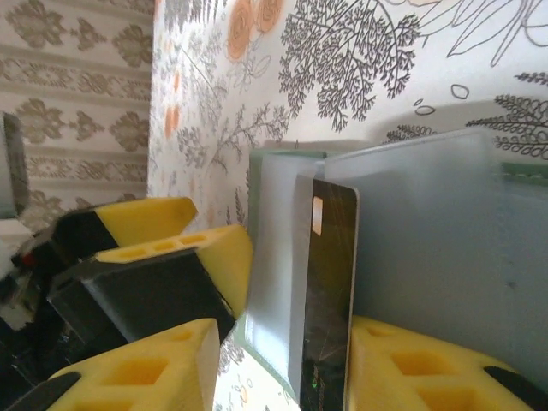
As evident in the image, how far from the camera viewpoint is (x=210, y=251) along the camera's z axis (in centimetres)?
12.6

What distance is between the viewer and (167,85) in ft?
1.32

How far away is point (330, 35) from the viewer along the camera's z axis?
0.13 m

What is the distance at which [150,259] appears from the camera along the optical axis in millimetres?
117

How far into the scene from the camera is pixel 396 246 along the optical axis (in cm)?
8.9

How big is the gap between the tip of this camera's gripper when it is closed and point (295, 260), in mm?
48

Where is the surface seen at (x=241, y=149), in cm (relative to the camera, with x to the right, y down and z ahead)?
(-2.2, -3.4, 20.3)

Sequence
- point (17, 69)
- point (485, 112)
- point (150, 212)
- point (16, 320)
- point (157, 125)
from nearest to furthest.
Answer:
point (485, 112)
point (16, 320)
point (150, 212)
point (157, 125)
point (17, 69)

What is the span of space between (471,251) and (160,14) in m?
0.51

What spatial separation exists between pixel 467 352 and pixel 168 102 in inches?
15.67

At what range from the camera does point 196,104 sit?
291mm

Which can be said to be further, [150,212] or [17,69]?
[17,69]

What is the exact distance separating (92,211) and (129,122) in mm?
415

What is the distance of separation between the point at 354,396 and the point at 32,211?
0.60m

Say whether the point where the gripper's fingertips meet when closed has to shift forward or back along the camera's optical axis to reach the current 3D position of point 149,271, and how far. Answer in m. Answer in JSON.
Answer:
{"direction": "forward", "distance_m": 0.020}

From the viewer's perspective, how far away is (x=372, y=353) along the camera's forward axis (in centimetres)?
6.9

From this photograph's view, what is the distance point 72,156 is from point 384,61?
1.875ft

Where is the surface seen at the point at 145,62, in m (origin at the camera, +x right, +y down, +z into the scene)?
(-0.224, -0.245, 0.568)

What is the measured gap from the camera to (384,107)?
4.11 inches

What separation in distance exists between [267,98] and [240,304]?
0.10 m

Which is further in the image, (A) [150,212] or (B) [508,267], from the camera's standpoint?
(A) [150,212]

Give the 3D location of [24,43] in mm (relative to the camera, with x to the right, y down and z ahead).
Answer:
(-371, -238, 487)

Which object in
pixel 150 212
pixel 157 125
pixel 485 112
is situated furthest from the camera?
pixel 157 125

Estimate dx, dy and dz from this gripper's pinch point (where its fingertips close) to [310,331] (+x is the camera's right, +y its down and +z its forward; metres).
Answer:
(0.009, 0.004, 0.011)

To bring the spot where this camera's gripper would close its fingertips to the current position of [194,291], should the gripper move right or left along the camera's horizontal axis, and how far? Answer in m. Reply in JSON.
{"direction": "left", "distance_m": 0.031}

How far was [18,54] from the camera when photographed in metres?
0.49

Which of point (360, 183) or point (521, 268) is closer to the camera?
point (521, 268)
